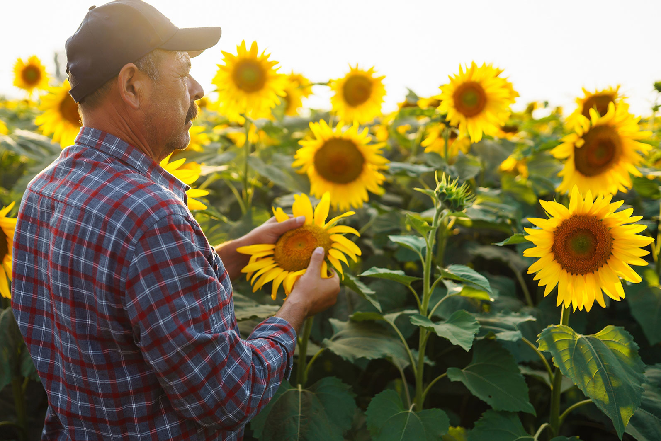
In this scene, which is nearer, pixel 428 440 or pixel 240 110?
pixel 428 440

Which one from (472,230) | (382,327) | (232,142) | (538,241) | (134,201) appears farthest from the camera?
(232,142)

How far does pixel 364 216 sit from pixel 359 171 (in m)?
0.29

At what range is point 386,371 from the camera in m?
2.96

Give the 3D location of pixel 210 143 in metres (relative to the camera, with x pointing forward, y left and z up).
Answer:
(3.45, 0.86, 0.55)

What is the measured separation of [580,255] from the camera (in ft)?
5.85

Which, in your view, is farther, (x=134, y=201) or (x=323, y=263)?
(x=323, y=263)

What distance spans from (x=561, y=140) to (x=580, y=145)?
4.2 inches

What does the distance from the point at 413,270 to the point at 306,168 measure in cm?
105

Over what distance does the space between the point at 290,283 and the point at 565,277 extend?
999 mm

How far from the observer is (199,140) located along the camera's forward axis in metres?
3.19

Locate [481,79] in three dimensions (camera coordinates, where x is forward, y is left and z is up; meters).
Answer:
(3.03, -0.92, 0.86)

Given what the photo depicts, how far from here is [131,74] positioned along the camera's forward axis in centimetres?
137

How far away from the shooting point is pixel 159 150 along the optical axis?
154cm

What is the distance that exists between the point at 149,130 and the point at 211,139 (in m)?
2.42

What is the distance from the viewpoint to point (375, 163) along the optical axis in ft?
10.0

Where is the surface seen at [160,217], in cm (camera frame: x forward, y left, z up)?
(121, 43, 1)

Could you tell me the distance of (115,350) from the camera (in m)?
1.31

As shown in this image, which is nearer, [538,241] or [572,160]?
[538,241]

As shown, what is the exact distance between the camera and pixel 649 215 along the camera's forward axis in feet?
11.3

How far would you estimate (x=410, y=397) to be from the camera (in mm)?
2377

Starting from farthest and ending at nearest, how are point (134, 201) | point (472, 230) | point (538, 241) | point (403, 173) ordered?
point (472, 230) > point (403, 173) > point (538, 241) > point (134, 201)

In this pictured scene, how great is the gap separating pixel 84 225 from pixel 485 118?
2.58m
